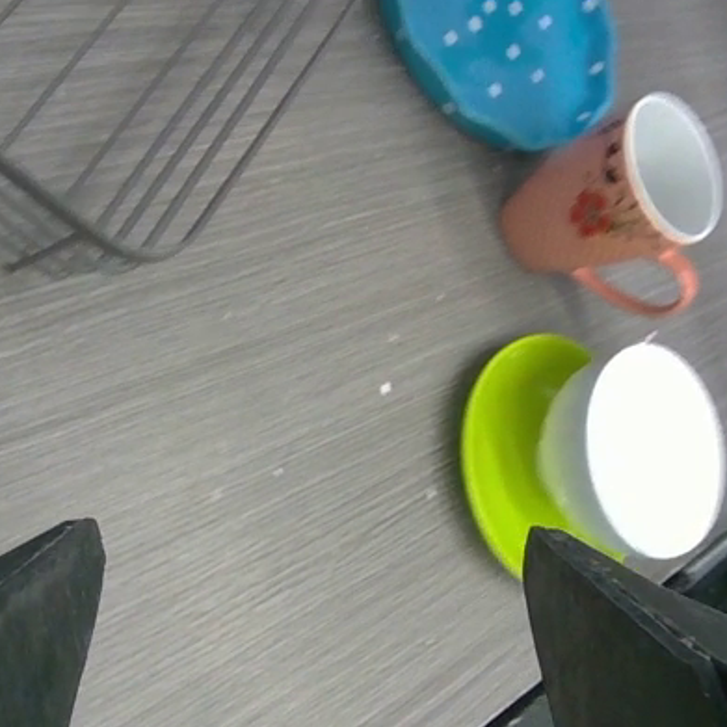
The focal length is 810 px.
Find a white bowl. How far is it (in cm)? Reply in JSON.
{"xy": [633, 462], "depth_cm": 42.9}
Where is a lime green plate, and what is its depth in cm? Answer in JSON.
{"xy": [523, 376], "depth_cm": 47.3}
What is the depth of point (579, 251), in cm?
45.6
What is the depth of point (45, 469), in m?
0.328
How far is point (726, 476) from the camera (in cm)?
59.6
